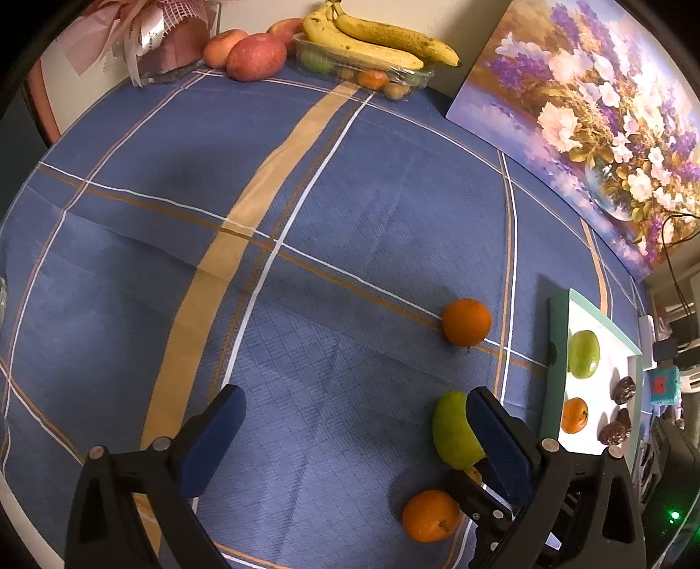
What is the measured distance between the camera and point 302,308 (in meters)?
0.17

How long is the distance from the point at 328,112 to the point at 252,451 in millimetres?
309

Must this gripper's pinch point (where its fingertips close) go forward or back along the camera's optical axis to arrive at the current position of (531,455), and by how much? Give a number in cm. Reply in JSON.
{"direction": "back", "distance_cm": 7.0}

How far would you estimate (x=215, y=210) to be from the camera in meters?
0.17

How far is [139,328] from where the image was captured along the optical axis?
0.441 feet

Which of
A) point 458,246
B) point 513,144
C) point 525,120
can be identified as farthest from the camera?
point 513,144

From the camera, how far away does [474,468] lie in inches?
6.07

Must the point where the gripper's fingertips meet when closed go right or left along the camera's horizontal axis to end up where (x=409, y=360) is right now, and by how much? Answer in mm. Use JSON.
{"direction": "right", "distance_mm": 38}

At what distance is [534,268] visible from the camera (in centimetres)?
23.7

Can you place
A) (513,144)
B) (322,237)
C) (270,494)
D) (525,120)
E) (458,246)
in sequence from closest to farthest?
(270,494)
(322,237)
(458,246)
(525,120)
(513,144)

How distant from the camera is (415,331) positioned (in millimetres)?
182

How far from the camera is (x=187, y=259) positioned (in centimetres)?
15.5

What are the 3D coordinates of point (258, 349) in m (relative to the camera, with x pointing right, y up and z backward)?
(-0.057, -0.025, -0.153)

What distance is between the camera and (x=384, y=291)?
0.18 meters

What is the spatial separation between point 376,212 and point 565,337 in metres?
0.20

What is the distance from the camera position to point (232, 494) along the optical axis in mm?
122

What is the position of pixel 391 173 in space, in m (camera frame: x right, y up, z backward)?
(0.034, 0.121, -0.220)

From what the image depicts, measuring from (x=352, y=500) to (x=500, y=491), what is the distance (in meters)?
0.11

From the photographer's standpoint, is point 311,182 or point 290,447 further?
point 311,182

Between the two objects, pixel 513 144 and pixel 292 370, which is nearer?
pixel 292 370

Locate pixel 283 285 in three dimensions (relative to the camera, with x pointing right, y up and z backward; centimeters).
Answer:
(-4.5, 1.5, -16.8)

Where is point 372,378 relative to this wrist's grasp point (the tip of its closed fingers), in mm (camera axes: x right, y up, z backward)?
(12, -10, -35)

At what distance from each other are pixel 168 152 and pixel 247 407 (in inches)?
9.19

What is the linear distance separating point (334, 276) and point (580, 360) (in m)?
0.25

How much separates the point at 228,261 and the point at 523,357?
24.9 cm

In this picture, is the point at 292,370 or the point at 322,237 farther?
the point at 322,237

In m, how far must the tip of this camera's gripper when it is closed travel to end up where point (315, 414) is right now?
0.04
